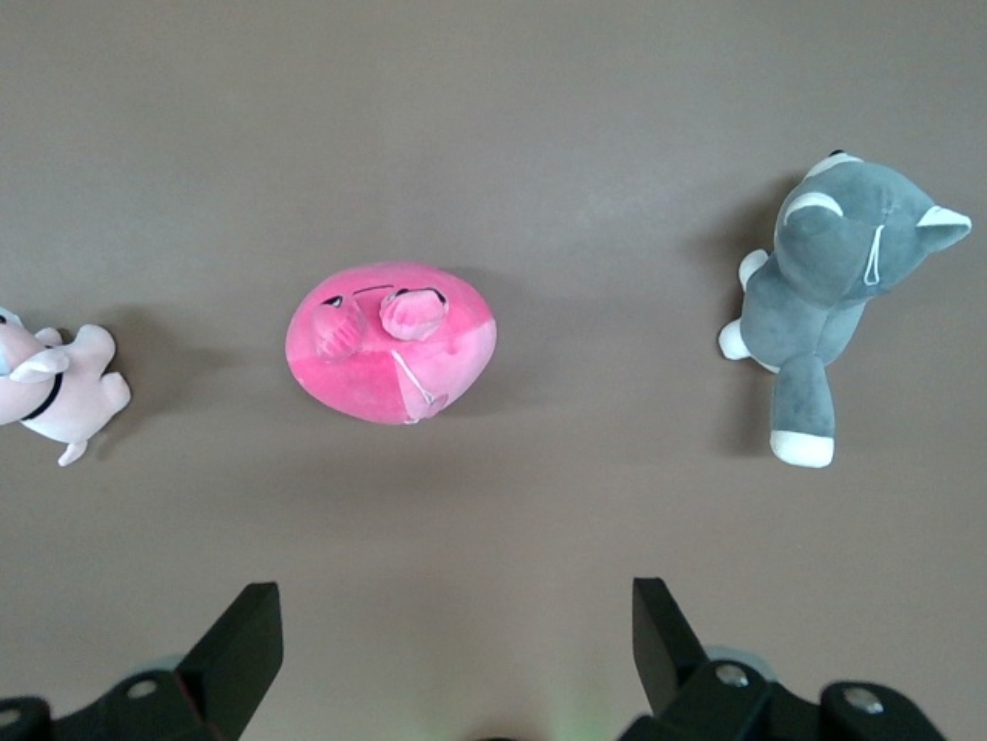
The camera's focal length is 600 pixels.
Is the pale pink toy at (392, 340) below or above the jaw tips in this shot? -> above
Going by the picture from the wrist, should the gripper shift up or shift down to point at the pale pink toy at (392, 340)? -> up
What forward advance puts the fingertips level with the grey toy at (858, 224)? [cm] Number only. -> 30.5
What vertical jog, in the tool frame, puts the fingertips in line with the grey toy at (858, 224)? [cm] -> 13.9 up
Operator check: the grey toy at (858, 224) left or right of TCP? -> right
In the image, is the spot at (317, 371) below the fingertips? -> no
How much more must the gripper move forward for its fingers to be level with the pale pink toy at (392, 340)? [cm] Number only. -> 31.1
